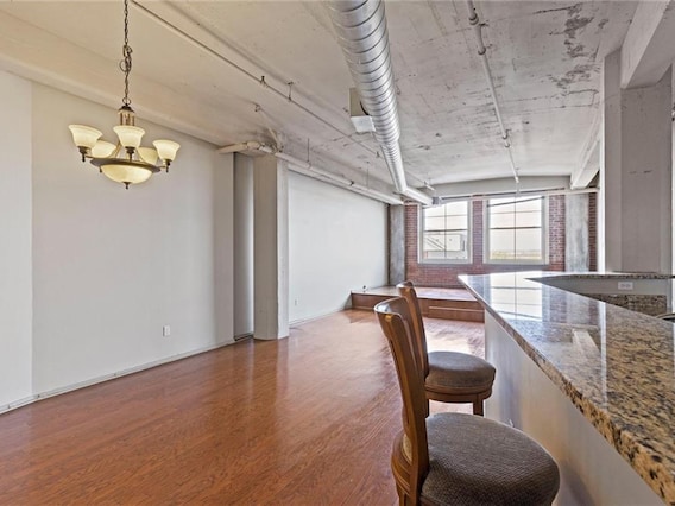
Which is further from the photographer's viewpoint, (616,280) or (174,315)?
(174,315)

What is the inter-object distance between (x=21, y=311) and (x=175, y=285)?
4.93 feet

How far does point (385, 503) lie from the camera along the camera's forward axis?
188 centimetres

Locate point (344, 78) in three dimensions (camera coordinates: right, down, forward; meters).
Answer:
(0.07, -1.80, 3.68)

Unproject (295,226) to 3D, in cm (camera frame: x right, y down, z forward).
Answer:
(-76, -49, 653)

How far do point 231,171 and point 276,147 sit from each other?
75 centimetres

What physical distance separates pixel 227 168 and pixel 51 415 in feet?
11.4

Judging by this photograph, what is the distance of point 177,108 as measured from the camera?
4.09 metres

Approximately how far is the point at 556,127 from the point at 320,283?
485cm

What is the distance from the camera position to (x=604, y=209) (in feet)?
10.3

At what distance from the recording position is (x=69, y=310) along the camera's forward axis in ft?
11.5

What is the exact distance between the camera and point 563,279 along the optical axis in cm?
293

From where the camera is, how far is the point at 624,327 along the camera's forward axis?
96cm

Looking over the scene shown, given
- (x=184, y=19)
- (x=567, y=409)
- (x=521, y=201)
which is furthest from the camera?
(x=521, y=201)

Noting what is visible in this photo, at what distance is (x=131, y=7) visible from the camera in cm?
269

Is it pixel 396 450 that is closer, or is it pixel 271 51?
pixel 396 450

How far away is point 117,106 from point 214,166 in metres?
1.48

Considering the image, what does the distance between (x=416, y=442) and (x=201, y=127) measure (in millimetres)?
4385

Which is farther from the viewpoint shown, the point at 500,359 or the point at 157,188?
the point at 157,188

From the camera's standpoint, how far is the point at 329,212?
297 inches

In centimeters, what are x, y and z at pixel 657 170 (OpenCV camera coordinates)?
(271, -70, 290)

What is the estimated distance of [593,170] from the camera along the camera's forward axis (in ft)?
21.3

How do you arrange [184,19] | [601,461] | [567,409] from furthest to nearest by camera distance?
[184,19] > [567,409] > [601,461]
